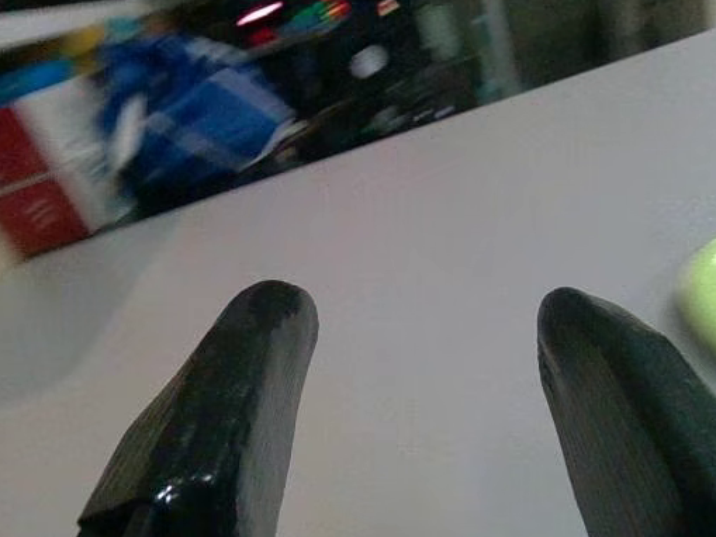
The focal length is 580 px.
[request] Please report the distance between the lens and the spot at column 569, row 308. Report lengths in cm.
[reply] That's 8.9 centimetres.
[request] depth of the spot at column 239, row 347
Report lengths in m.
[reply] Estimated at 0.077 metres.
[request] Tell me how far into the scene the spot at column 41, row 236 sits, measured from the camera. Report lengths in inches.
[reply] Estimated at 33.8 inches.
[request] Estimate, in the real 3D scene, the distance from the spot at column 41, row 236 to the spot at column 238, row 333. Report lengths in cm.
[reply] Straight line: 89.9 centimetres.
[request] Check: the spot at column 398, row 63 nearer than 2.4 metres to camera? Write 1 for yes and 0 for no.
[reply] 1
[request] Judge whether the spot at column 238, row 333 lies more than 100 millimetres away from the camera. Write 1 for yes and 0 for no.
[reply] 0
